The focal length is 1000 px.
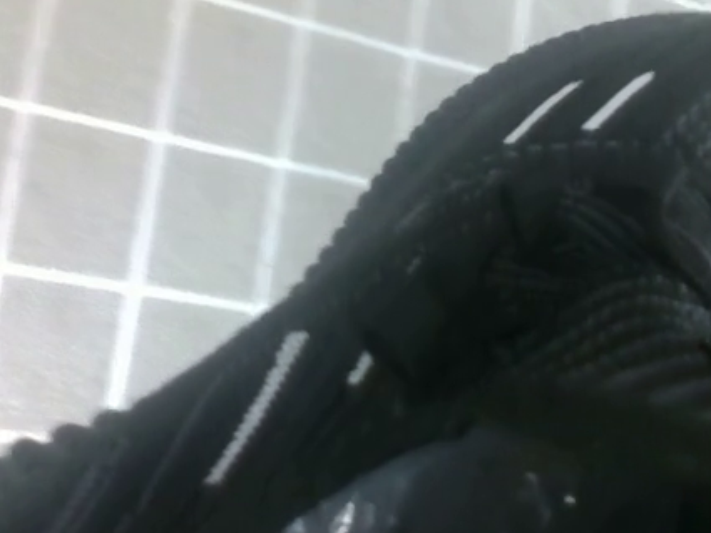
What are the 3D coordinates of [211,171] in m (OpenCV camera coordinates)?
(-0.045, -0.030, 0.319)

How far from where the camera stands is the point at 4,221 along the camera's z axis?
296 millimetres

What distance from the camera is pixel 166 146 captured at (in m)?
0.32

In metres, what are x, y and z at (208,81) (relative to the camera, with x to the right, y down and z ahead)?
(-0.046, -0.058, 0.323)

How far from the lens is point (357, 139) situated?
1.111 ft

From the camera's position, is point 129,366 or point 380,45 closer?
point 129,366

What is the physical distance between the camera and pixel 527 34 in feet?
1.21

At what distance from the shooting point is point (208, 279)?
0.31 meters

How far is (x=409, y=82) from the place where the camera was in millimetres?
348

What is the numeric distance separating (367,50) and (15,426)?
165 millimetres

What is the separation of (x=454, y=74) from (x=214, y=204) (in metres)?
0.10

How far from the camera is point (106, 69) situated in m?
0.31

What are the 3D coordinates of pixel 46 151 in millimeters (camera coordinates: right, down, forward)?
(-91, -34, 303)

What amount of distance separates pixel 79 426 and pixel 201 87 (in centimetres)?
11.3

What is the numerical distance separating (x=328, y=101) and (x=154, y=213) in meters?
0.07

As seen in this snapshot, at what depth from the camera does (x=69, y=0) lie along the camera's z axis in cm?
31.2

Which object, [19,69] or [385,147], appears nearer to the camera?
[19,69]

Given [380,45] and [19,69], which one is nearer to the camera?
[19,69]

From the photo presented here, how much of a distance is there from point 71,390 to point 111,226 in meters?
0.05

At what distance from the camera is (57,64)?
30.8 centimetres

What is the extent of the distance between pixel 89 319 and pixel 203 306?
34 millimetres
